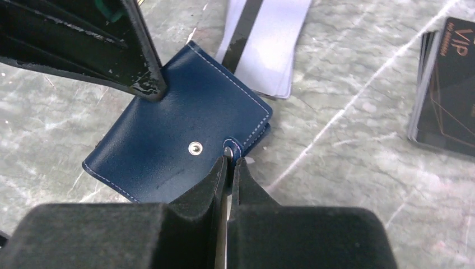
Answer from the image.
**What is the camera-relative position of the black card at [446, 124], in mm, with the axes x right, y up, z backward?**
(138, 6, -162)

